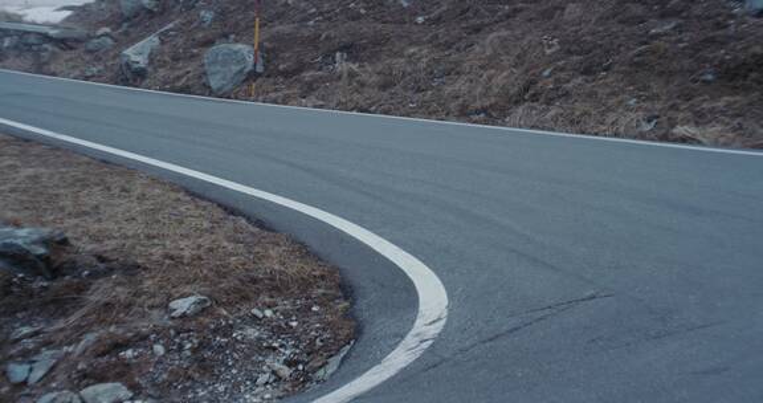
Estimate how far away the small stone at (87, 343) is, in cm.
430.1
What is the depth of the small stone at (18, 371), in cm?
414.8
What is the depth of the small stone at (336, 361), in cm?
405.9
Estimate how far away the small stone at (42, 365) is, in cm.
421.1
